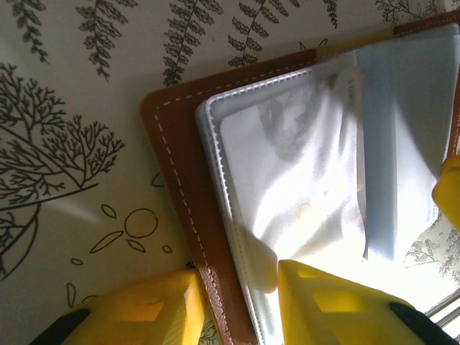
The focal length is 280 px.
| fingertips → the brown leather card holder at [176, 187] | 38 mm |
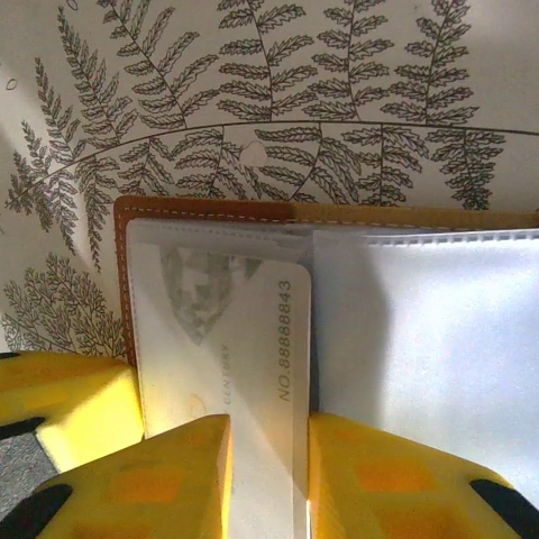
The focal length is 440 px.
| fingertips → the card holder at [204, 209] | 57 mm |
